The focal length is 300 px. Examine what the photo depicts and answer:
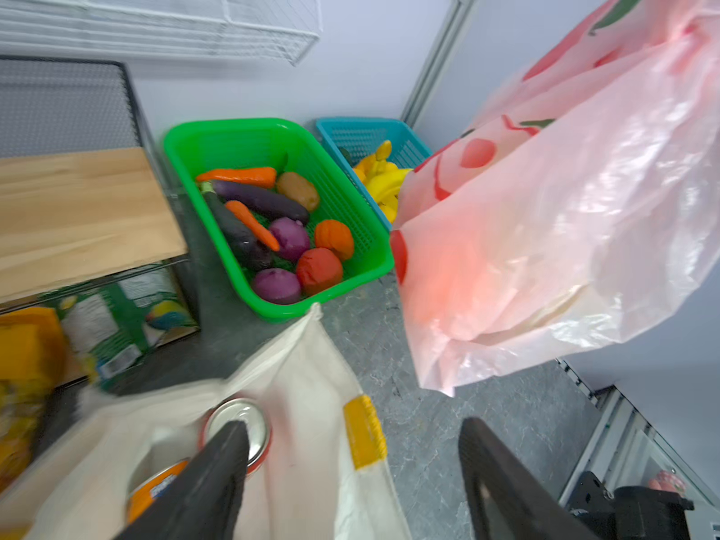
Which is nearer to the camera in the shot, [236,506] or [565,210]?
[236,506]

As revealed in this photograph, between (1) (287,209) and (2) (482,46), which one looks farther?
(2) (482,46)

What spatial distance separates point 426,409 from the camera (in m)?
0.47

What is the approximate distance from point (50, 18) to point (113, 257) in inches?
6.79

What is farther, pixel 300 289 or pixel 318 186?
pixel 318 186

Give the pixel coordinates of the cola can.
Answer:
(258, 421)

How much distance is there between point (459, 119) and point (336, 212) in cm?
39.3

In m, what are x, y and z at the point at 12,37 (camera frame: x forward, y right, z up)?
(0.224, -0.273, 0.171)

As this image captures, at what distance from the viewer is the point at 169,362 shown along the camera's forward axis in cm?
37.8

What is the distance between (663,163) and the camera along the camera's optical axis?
0.14m

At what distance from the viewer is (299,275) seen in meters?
0.46

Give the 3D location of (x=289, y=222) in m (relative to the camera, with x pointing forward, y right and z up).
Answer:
(0.491, -0.117, 0.073)

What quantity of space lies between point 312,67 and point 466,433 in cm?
62.3

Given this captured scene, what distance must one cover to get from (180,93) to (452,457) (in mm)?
652

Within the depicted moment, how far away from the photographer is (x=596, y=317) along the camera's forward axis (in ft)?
0.56

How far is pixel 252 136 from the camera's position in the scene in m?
0.56

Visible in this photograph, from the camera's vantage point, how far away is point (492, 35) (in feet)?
2.06

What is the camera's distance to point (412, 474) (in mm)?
412
